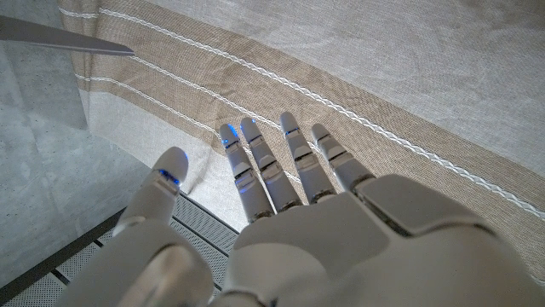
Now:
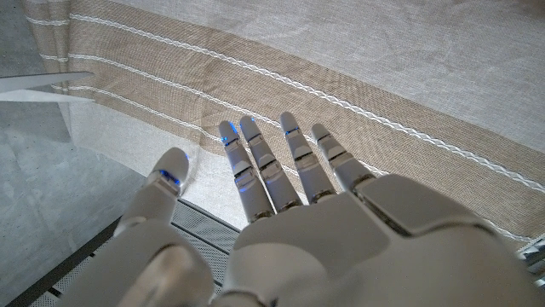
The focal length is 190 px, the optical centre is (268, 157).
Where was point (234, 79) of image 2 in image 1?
[252, 85]
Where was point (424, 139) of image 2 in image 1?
[446, 166]
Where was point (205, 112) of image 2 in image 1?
[220, 114]
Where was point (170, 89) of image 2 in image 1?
[188, 89]
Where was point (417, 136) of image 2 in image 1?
[439, 162]
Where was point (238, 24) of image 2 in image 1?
[261, 31]
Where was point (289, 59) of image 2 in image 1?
[310, 70]
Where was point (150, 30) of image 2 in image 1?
[174, 30]
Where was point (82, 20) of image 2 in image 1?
[110, 15]
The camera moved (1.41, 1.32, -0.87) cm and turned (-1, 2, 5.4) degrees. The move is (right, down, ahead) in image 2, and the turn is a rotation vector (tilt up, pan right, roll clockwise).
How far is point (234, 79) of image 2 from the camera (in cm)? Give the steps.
Match in image 1: (252, 85)
Lens distortion: small, but non-square pixels can throw off triangulation
Depth by eye ≈ 50.6 cm
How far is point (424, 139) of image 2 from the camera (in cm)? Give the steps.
Match in image 1: (446, 166)
Lens distortion: small
With the camera's turn undone = (446, 166) rotated by (1, -2, -5.4) degrees = (434, 146)
Disparity in x = 434 - 424 = 10 px
Pixels from centre = 434 - 268 = 166 px
Depth = (focal length * move right - pixels from centre * move ahead) / disparity = (190 * 1.41 - 166 * (-0.87)) / 10 = (267.9 - (-144.42)) / 10 = 412.32 / 10 = 41.2 cm
